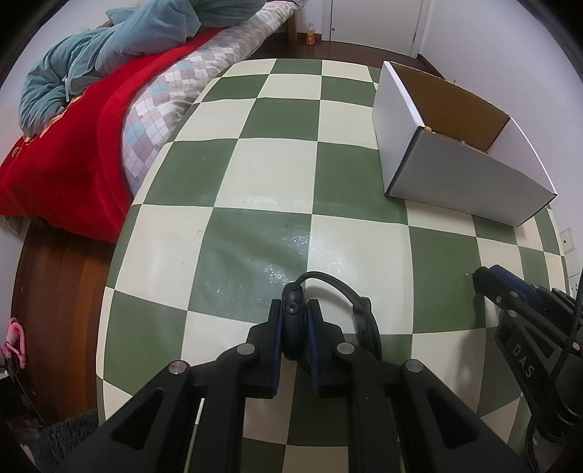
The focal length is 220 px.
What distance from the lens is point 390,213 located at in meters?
0.16

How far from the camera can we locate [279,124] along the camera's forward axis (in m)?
0.20

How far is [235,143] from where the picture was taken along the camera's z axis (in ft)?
0.62

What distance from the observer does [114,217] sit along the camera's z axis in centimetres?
30.3

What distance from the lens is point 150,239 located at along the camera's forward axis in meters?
0.15

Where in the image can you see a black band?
(293, 324)

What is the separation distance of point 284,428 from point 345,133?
0.807ft

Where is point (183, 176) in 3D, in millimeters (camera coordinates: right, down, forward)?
(-98, -63, 177)

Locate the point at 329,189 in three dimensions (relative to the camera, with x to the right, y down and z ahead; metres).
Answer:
(0.028, -0.045, 0.167)

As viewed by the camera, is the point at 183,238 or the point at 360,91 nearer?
the point at 183,238

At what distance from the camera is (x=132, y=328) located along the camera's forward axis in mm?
126

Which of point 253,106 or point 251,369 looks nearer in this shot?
point 251,369

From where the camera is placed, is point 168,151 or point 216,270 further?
point 168,151

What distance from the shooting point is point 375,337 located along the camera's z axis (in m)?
0.12

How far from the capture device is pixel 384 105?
15.9 cm

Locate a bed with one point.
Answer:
[109, 109]

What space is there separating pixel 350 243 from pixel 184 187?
0.472ft

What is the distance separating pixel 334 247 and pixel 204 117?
0.680ft

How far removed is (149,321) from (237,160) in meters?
0.15
